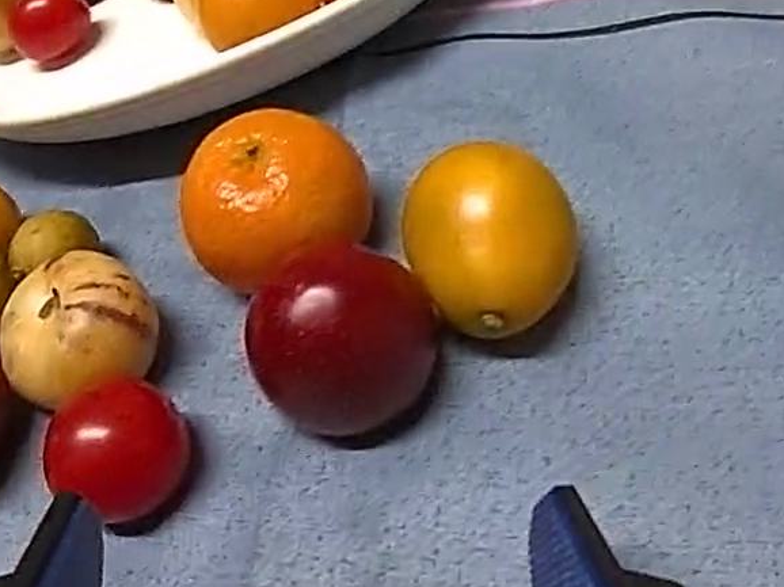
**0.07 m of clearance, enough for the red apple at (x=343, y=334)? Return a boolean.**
True

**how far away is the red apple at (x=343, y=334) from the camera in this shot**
I'd estimate 6.0 in.

